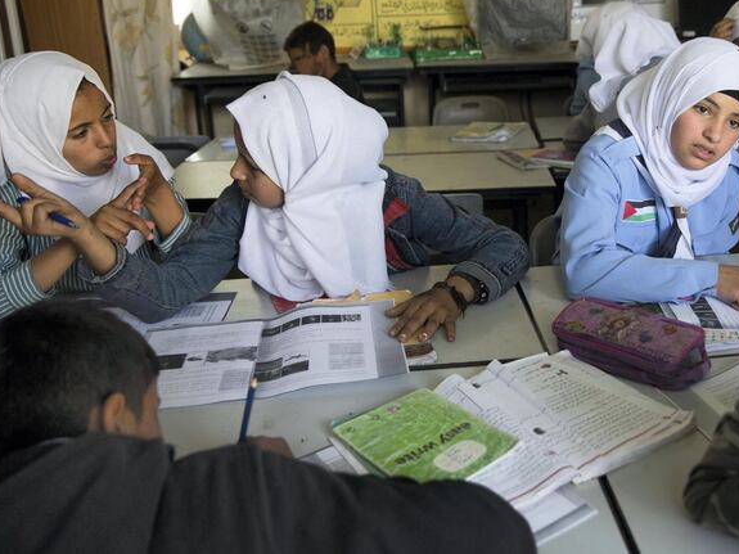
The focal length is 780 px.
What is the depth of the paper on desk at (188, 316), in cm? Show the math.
Edge pixels: (112, 312), (236, 295)
Physical size across the view ≈ 26.1 cm
Size in the image = sqrt((236 - 112)^2 + (312 - 295)^2) = 125 px
Depth = focal length * physical size / size in the image = 780 * 26.1 / 125 = 162.9 cm
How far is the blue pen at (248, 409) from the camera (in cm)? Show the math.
Edge pixels: (254, 375), (242, 442)
Physical size across the view ≈ 11.1 cm
Size in the image = sqrt((254 - 242)^2 + (442 - 375)^2) = 68 px
Depth = focal length * physical size / size in the image = 780 * 11.1 / 68 = 127.3 cm
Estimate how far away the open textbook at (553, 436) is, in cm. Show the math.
Edge pixels: (473, 481), (673, 405)
Physical size across the view ≈ 31.7 cm
Size in the image = sqrt((673 - 473)^2 + (481 - 405)^2) = 214 px
Depth = focal length * physical size / size in the image = 780 * 31.7 / 214 = 115.5 cm
